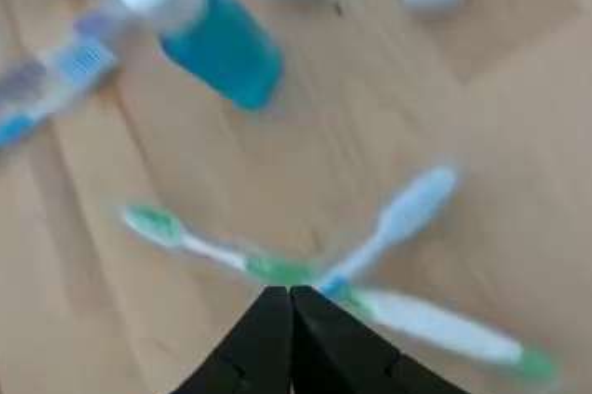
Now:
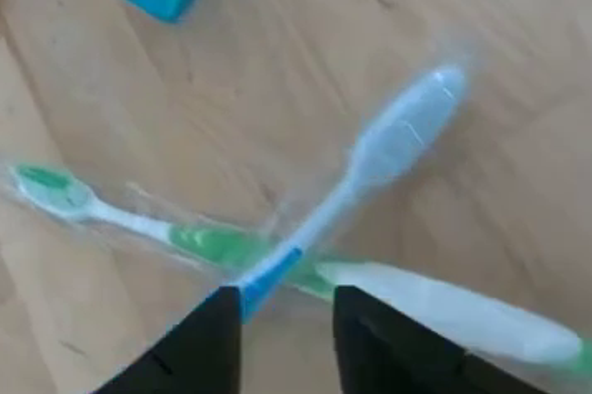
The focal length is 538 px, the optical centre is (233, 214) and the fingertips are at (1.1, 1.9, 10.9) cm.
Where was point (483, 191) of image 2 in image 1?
[466, 249]
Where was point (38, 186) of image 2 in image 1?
[148, 221]
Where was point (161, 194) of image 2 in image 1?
[239, 233]
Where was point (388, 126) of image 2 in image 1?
[405, 203]
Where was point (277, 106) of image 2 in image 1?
[327, 178]
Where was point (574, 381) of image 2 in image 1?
[516, 375]
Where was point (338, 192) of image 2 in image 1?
[370, 243]
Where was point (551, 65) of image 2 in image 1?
[514, 171]
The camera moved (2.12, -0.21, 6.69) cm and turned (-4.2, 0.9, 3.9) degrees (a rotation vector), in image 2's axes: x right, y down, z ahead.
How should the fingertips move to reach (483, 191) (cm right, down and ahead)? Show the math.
Match in image 1: (466, 249)
Lens distortion: small
With the camera's turn undone = (466, 249) rotated by (4.2, -0.9, -3.9) degrees = (456, 194)
Disparity in x = 456 − 483 = -27 px
Pixels from centre = 456 − 233 = 223 px
Depth = (focal length × move right − pixels from centre × move ahead) ÷ disparity = (538 × 2.12 − 223 × 6.69) ÷ (-27) = (1140.56 − 1491.87) ÷ (-27) = -351.31 ÷ (-27) = 13.0 cm
Right of the camera = (x − centre x) × depth ÷ focal length = (483 − 233) × 13.0 ÷ 538 = 6.0 cm
Down from the camera = (y − centre y) × depth ÷ focal length = (191 − 214) × 13.0 ÷ 538 = -0.6 cm
Offset = (right, down, depth) − fingertips = (6.0, -0.6, 13.0) − (1.1, 1.9, 10.9) = (4.9, -2.5, 2.1) cm
If I closed now, would that point be between the fingertips? no
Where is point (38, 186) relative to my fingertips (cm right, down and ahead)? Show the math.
Match in image 1: (148, 221)
Lens distortion: small
With the camera's turn undone = (148, 221) rotated by (4.2, -0.9, -3.9) degrees = (139, 188)
Disparity in x = 139 − 38 = 101 px
Pixels from centre = 139 − 233 = -94 px
Depth = (focal length × move right − pixels from centre × move ahead) ÷ disparity = (538 × 2.12 − (-94) × 6.69) ÷ 101 = (1140.56 − (-628.86)) ÷ 101 = 1769.42 ÷ 101 = 17.5 cm
Right of the camera = (x − centre x) × depth ÷ focal length = (38 − 233) × 17.5 ÷ 538 = -6.3 cm
Down from the camera = (y − centre y) × depth ÷ focal length = (186 − 214) × 17.5 ÷ 538 = -0.9 cm
Offset = (right, down, depth) − fingertips = (-6.3, -0.9, 17.5) − (1.1, 1.9, 10.9) = (-7.4, -2.8, 6.6) cm
If I closed now, would that point be between the fingertips? no
